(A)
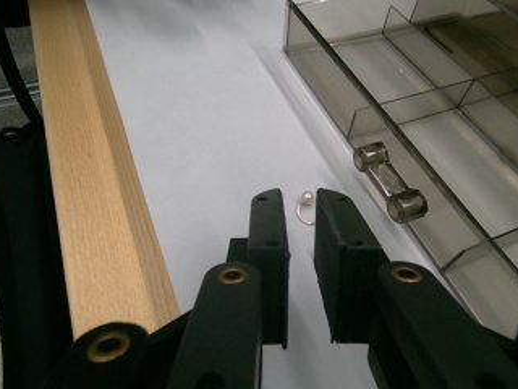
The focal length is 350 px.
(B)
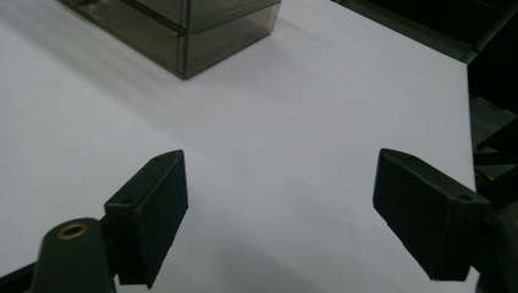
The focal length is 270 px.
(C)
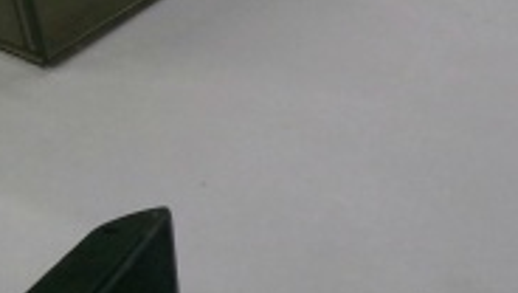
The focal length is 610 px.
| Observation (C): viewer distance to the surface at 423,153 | 0.178 metres |
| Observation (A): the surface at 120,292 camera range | 0.141 metres |
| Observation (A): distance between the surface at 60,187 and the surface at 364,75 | 0.168 metres |
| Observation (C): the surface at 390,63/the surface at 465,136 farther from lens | the surface at 390,63 |
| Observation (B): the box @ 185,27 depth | 0.168 metres |
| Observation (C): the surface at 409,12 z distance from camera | 0.241 metres |
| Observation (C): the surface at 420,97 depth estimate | 0.199 metres |
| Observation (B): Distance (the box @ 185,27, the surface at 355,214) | 0.155 metres |
